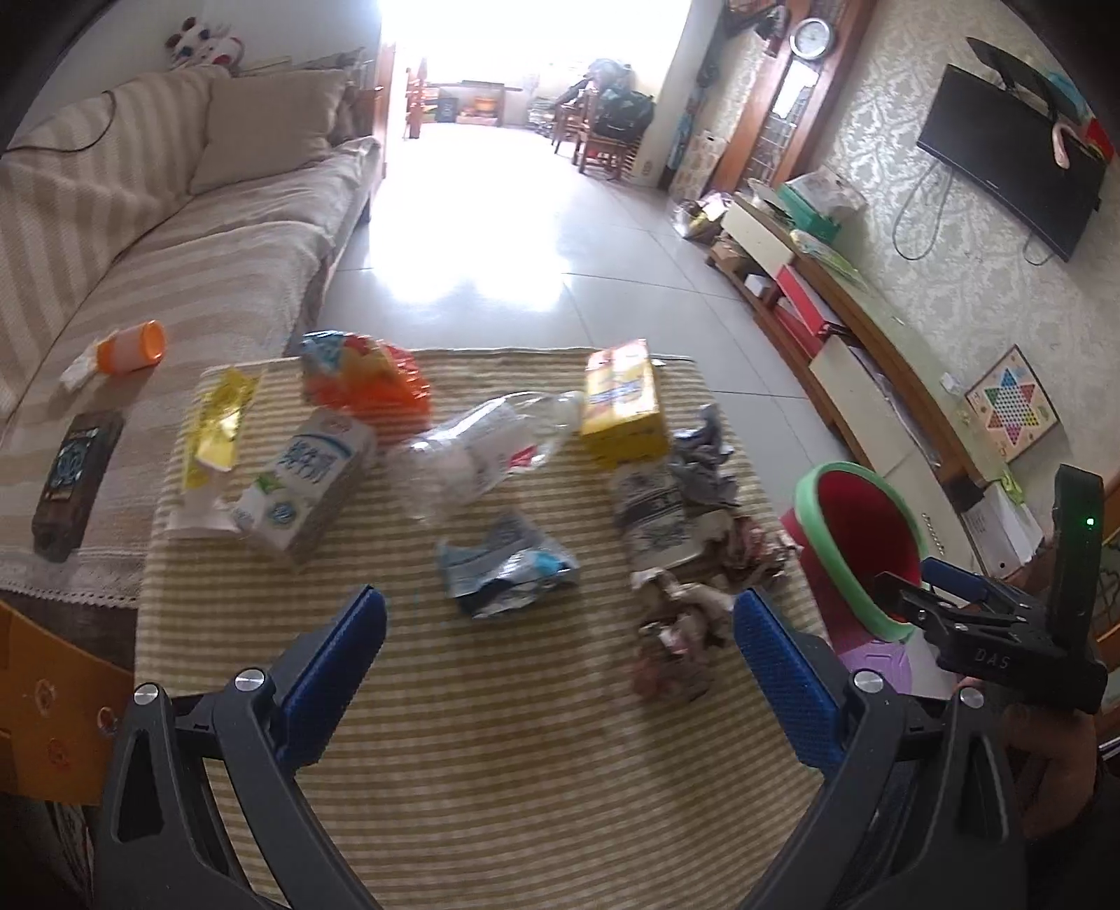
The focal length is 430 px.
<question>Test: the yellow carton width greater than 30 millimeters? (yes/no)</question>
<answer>Yes</answer>
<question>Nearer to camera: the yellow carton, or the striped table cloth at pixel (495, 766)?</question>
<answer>The striped table cloth</answer>
